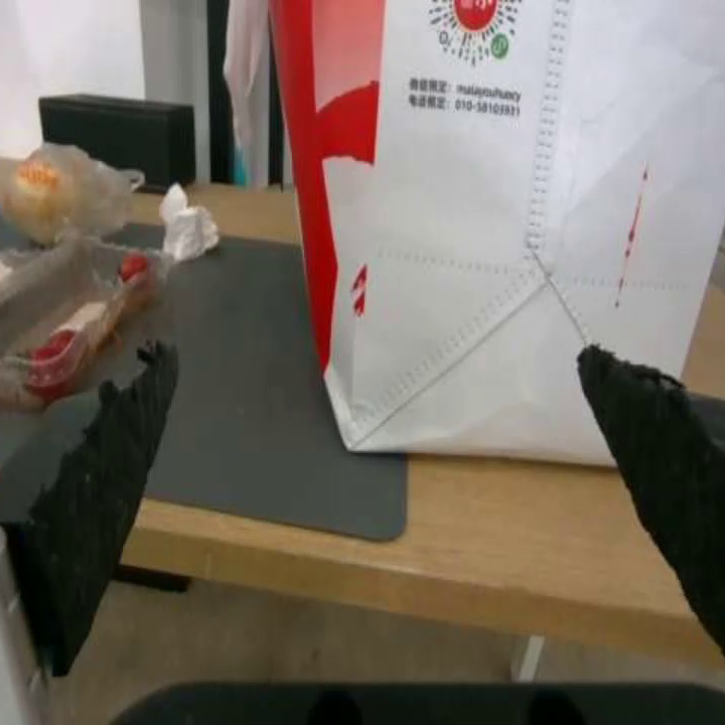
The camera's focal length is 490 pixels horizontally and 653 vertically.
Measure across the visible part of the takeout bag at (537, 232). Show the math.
Physical size ~ 24.4 cm
Edges: (302, 232), (721, 232)
Apparent size = 721 - 302 = 419 px
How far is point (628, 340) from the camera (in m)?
0.285
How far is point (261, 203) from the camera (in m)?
0.775
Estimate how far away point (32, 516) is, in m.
0.068
